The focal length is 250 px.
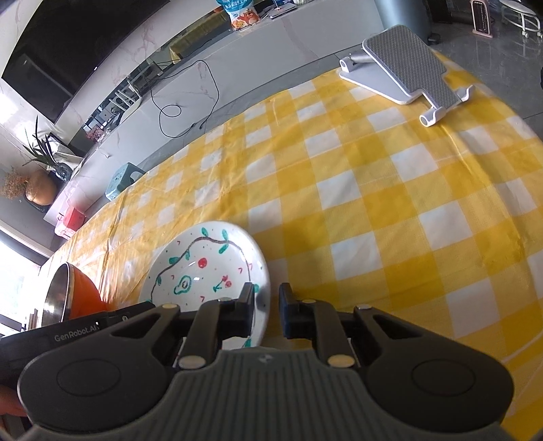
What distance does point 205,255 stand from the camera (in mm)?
189

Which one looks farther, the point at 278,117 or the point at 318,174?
the point at 278,117

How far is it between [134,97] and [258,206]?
58.34 inches

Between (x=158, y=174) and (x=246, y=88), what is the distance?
1.012 m

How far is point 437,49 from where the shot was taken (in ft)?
2.242

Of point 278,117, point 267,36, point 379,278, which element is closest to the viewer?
point 379,278

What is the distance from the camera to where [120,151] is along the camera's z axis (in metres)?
1.327

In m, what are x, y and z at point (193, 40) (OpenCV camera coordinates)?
(-0.407, -1.039, 1.082)

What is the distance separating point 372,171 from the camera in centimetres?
16.9

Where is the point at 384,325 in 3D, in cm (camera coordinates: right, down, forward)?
(4.0, 3.3, 7.5)

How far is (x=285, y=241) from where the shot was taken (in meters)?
0.179

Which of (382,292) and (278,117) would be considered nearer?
(382,292)

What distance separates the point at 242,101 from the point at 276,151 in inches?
42.39

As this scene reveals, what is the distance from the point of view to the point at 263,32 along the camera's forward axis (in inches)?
35.35

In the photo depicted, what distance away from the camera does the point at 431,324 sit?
10.7 centimetres

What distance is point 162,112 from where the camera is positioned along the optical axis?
1171 millimetres

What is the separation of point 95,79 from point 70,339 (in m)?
1.680

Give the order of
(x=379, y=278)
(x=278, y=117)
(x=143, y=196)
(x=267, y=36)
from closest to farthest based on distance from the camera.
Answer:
(x=379, y=278)
(x=278, y=117)
(x=143, y=196)
(x=267, y=36)

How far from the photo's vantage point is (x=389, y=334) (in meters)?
0.072

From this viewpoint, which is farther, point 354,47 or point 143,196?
point 354,47

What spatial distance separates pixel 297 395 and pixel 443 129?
201 millimetres

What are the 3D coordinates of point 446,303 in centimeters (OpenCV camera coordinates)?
(9.6, 4.0, 10.7)

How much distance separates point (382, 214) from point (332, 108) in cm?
12.9
